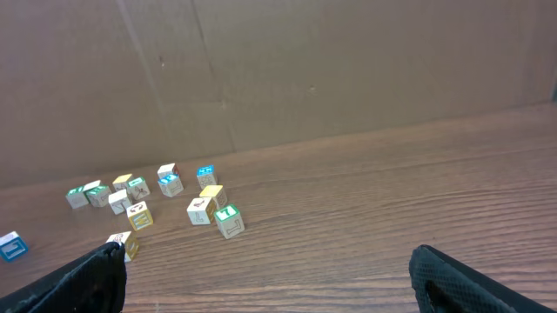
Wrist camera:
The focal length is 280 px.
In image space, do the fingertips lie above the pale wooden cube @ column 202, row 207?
no
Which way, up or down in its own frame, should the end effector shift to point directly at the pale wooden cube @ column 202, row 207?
down
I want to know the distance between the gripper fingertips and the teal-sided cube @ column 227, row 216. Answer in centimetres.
30.0
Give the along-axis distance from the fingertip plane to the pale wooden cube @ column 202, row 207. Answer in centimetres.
27.6
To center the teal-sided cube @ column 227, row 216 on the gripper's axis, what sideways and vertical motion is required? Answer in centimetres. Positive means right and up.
[-6.7, -16.3]
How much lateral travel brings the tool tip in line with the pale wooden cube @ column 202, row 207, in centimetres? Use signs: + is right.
-11.1
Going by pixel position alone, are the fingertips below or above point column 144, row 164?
below
